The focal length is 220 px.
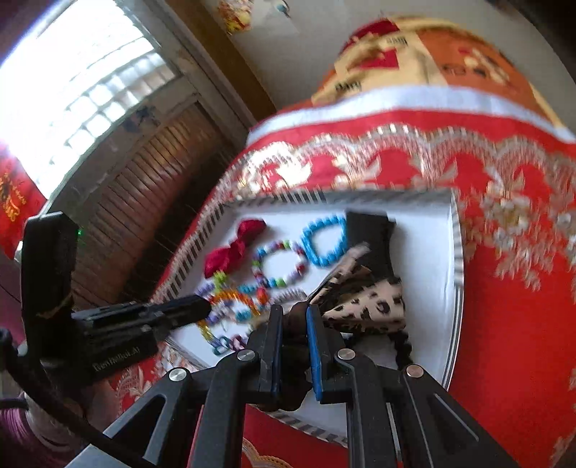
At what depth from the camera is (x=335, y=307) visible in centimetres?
13.1

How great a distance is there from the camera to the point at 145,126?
388 millimetres

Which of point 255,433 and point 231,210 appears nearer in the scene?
point 255,433

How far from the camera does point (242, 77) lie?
55.2 cm

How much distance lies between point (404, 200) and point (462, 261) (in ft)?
0.317

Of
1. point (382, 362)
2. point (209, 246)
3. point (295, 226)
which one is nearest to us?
point (382, 362)

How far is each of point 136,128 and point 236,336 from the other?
0.519 m

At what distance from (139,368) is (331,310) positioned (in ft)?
1.156

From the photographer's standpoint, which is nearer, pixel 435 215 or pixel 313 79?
pixel 435 215

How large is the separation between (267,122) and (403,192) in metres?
0.352

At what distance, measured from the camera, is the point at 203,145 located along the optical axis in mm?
548

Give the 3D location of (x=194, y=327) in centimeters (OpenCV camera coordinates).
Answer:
(-12.7, 9.6, 26.5)

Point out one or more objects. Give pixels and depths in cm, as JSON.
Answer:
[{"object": "tray", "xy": [457, 252], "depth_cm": 14.2}, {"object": "leopard-print bow", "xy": [367, 302], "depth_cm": 12.6}, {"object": "wooden door", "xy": [144, 202], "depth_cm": 44.1}]

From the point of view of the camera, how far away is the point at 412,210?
206mm

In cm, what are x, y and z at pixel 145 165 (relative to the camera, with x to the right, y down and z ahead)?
(-35.0, -21.8, 42.2)

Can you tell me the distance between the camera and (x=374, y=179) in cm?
26.5

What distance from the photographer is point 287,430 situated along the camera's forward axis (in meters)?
0.150

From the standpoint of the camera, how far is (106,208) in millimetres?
361
